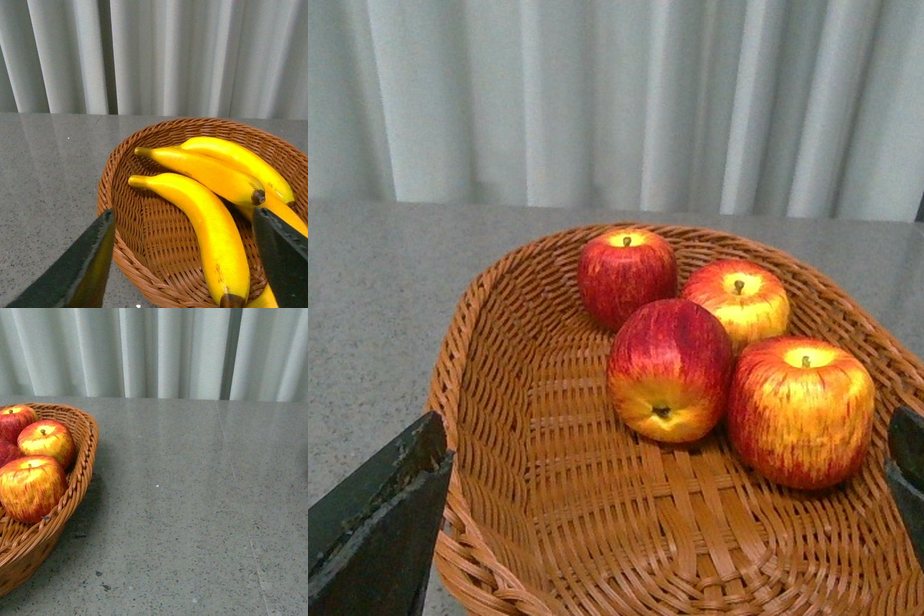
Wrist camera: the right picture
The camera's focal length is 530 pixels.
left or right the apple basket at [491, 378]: left
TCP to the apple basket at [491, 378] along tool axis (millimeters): 156
